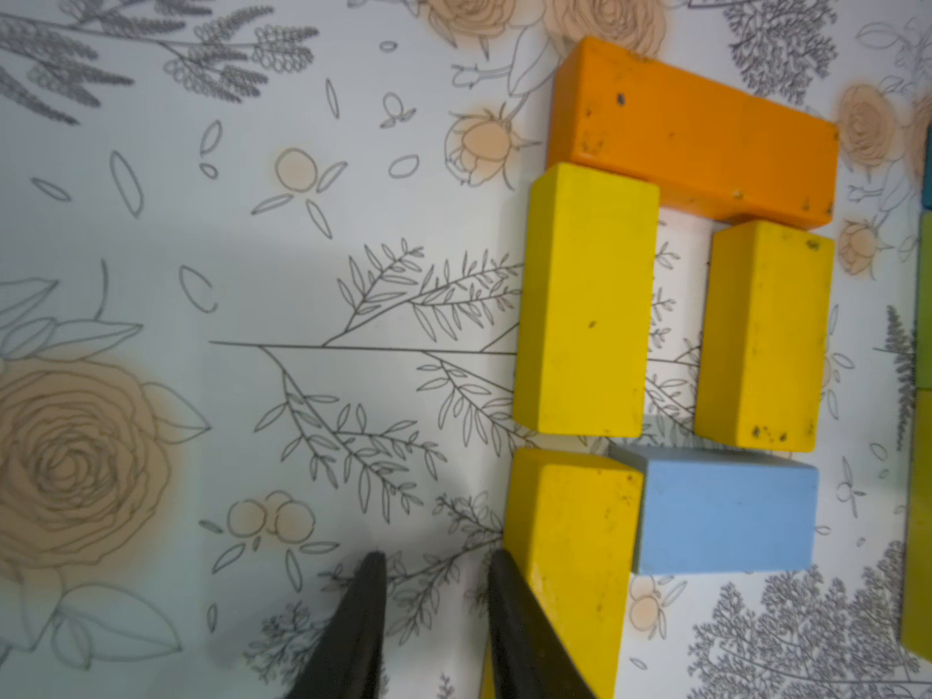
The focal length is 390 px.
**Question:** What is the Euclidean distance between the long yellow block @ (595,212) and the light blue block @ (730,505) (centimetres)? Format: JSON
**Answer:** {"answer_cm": 8.3}

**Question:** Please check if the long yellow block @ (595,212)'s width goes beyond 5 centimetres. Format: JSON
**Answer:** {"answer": false}

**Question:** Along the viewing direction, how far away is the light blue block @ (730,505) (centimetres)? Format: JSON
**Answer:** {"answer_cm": 10.7}

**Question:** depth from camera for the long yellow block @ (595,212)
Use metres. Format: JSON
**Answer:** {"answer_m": 0.095}

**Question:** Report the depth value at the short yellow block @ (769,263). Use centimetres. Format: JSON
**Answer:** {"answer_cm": 10.9}

